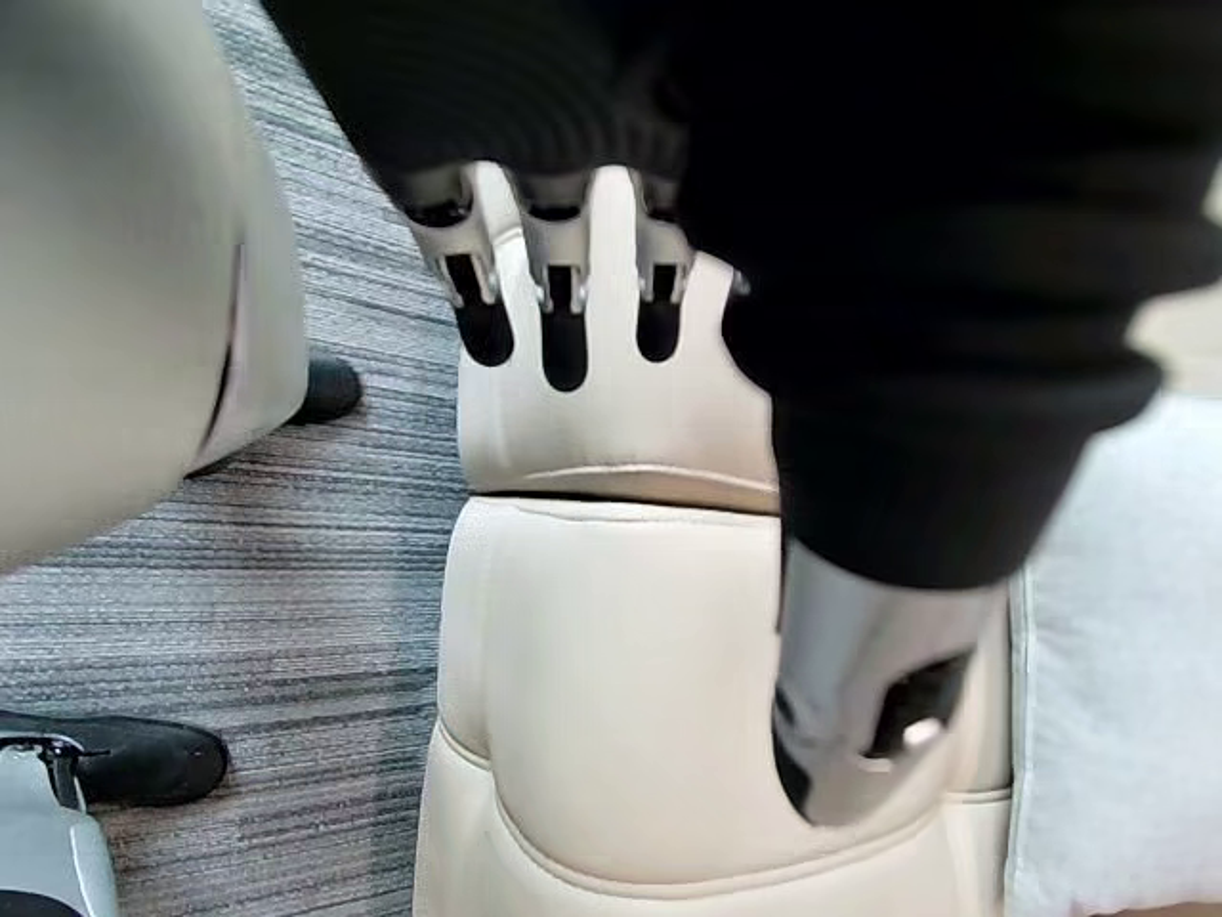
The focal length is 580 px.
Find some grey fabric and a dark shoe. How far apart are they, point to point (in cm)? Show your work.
Grey fabric: at (260, 610), depth ≈ 52.3 cm
Dark shoe: at (142, 763), depth ≈ 45.8 cm
Offset in the image plane ≈ 12.1 cm
Depth offset = 52.3 - 45.8 = 6.5 cm
Distance = sqrt(offset in the image plane^2 + depth offset^2) = sqrt(12.1^2 + 6.5^2) = 13.7 cm
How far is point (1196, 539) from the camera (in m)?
0.342
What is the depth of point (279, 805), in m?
0.521
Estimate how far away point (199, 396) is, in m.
0.178
